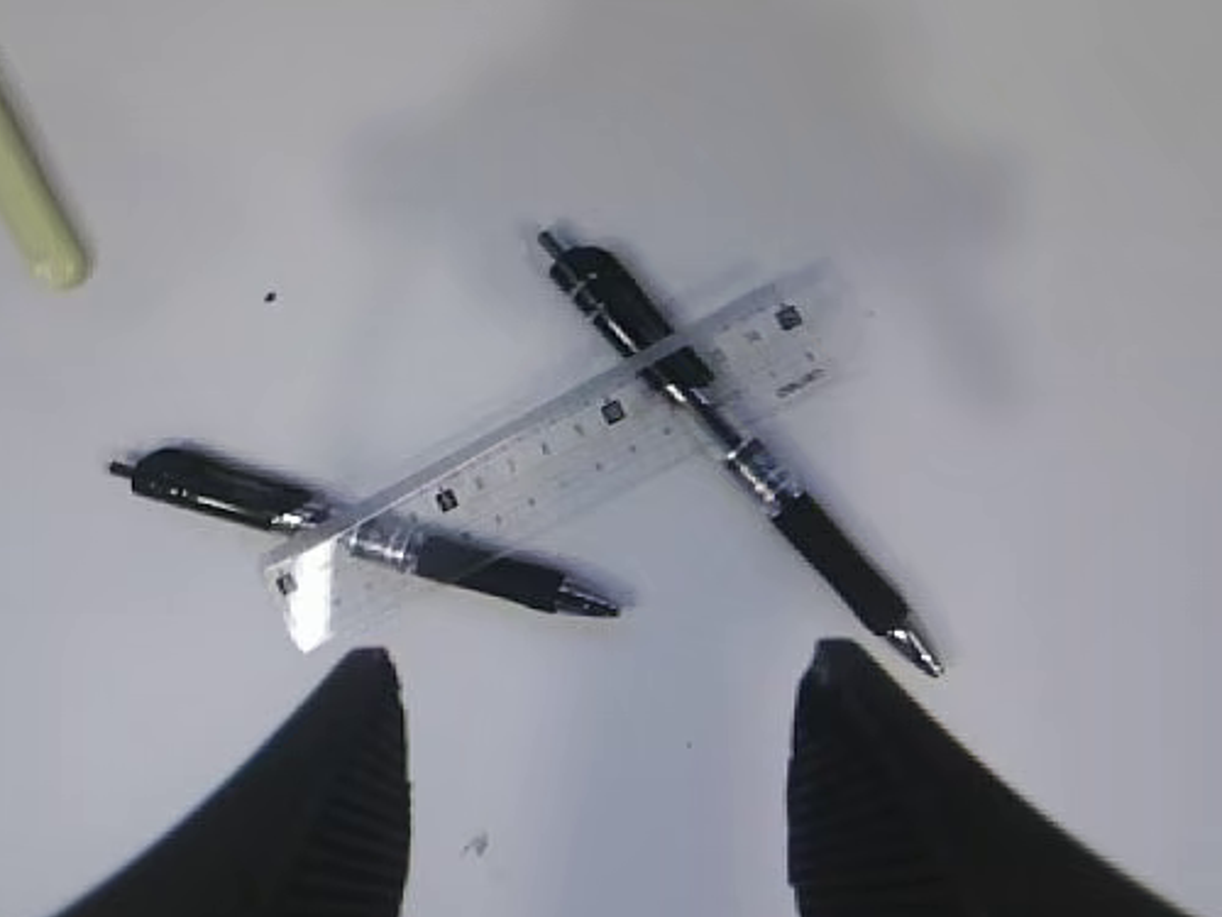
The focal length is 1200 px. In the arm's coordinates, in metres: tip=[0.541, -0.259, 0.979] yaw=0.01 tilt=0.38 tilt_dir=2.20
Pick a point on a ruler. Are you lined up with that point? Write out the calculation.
Ruler: pixel (604, 436)
Where the gripper would land: (741, 446)
Offset right in the image ≈ -0.034 m
Offset up in the image ≈ 0.002 m
Image right, in the arm's axes = (cos(yaw), sin(yaw)) = (cos(0.01), sin(0.01)) = (1.000, 0.010)
Image up, in the arm's axes = (-sin(yaw), cos(yaw)) = (-0.010, 1.000)
Move = offset right * image right + offset up * image up = -0.034 * (1.000, 0.010) + 0.002 * (-0.010, 1.000) = (-0.034, 0.002) m
Target = tip + move = (0.541, -0.259) + (-0.034, 0.002) = (0.507, -0.257) m
Length of the move = sqrt((-0.034)^2 + 0.002^2) = 0.034 m
Lined up (within 0.02 m)? 0.034 >= 0.02, so no
